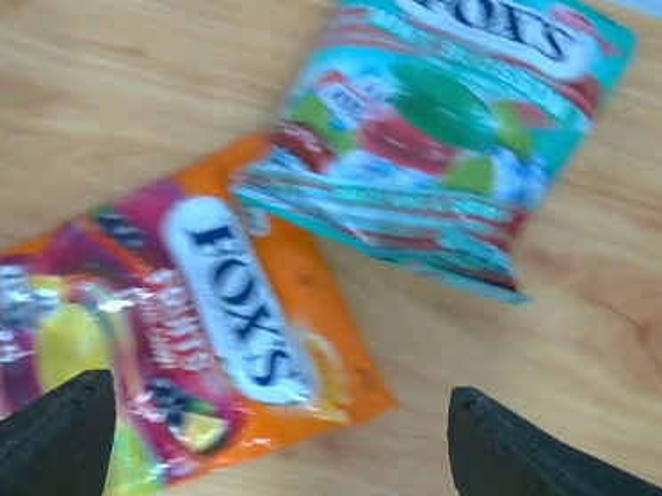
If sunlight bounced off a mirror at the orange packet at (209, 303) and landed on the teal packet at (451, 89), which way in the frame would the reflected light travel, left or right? Right
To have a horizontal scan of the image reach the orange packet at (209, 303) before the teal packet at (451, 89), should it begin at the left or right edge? Left
